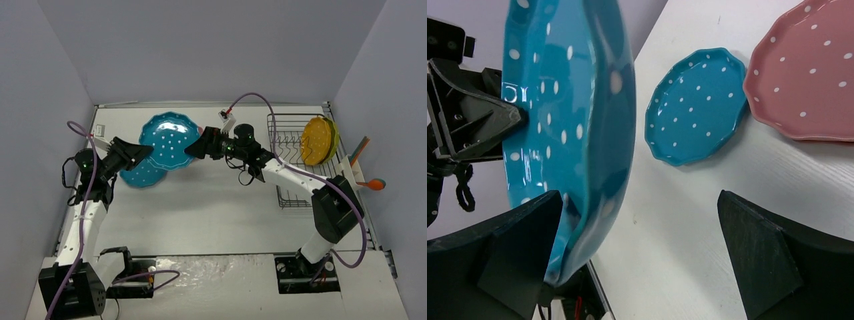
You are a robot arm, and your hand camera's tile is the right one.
> What's the approach distance from the fingertips to the pink plate @ column 807, row 73, in m?
~0.176 metres
> How much do the fingers need to go left or right to get in line with the pink plate @ column 807, row 73, in m?
0.184 metres to the right
